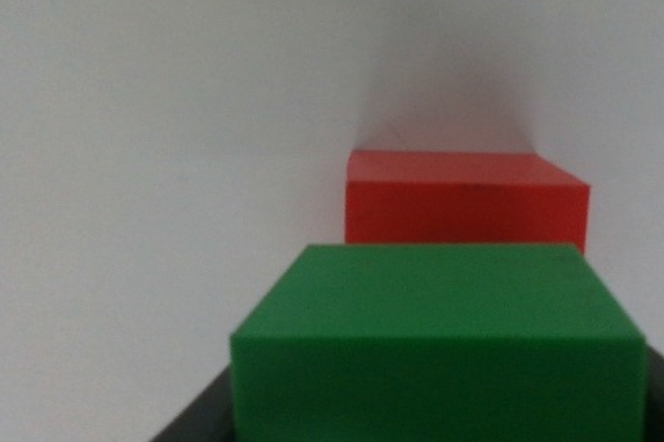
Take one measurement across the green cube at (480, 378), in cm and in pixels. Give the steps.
True size ≈ 5.1 cm
Edges: (232, 378), (646, 378)
Size in the image = 646 - 232 = 414 px
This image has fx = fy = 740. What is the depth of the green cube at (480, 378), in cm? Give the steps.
Depth = focal length * true size / size in the image = 740 * 5.1 / 414 = 9.1 cm
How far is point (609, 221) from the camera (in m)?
0.200
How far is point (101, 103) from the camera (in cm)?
18.5
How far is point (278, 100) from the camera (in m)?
0.187
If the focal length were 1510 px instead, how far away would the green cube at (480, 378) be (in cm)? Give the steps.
Depth = focal length * true size / size in the image = 1510 * 5.1 / 414 = 18.6 cm
